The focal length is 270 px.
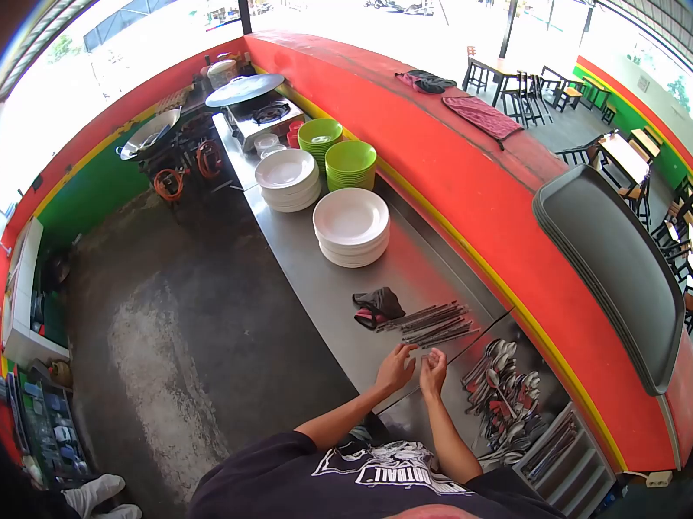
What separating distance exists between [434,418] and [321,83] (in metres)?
1.34

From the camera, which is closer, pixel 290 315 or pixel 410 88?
pixel 410 88

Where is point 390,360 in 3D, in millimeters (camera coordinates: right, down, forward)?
(101, 239, 592)

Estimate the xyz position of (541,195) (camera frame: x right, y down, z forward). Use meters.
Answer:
(0.380, -0.129, 0.405)

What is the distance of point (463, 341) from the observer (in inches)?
28.23

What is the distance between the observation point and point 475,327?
0.73 m

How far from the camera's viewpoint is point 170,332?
1.60m

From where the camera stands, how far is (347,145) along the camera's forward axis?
2.802ft

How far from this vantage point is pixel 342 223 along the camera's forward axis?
0.79m

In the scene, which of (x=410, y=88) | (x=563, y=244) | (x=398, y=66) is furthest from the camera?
(x=398, y=66)

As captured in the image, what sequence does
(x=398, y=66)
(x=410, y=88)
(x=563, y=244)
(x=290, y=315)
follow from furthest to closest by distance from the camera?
(x=290, y=315)
(x=398, y=66)
(x=410, y=88)
(x=563, y=244)

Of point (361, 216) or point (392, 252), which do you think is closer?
point (361, 216)

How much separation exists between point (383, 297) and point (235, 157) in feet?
3.64

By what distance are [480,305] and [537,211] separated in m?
0.43

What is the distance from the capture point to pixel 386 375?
567 millimetres

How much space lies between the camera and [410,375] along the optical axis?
58.3cm

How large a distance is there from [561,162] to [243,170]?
4.352 ft

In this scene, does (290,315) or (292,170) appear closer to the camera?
(292,170)

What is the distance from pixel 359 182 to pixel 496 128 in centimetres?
51.4

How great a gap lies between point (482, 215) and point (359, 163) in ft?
1.46

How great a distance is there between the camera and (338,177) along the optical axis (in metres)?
0.90

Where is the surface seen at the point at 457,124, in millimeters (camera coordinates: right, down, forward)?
(289, -363, 598)

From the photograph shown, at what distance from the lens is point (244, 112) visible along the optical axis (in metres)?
1.31
